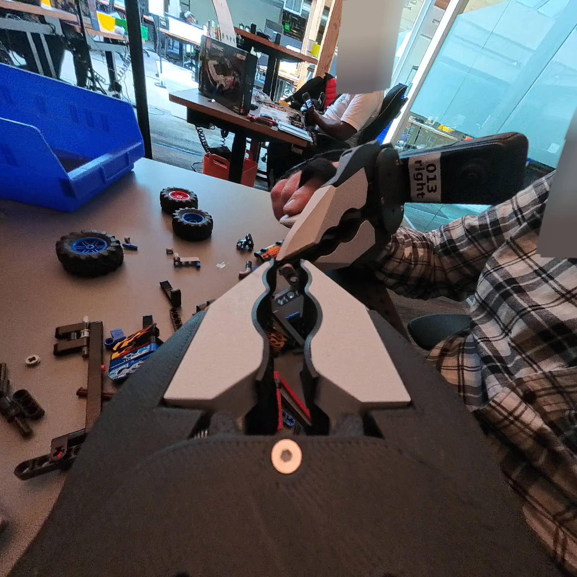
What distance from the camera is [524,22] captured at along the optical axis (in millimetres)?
2535

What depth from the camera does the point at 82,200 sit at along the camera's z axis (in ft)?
1.082

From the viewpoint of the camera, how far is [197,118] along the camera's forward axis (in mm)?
1396

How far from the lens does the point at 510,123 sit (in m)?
2.667

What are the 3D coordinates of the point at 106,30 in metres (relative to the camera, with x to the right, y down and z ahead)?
(-1.729, -2.451, 2.297)

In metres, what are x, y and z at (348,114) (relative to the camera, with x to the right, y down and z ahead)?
(0.376, -1.096, 1.526)

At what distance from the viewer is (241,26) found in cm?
390.0

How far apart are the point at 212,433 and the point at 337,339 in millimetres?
46

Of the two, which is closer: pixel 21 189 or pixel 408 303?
pixel 21 189

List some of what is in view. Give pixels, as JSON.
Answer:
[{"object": "blue bin", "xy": [62, 149]}]

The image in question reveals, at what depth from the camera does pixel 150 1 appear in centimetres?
365.4

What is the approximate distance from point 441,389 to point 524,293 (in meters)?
0.294

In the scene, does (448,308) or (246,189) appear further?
(448,308)

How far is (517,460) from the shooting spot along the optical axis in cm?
22.1

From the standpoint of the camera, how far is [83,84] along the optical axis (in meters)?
2.654

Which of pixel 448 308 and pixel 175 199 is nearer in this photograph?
pixel 175 199

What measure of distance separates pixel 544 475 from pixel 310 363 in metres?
0.278

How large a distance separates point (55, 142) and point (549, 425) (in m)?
0.765
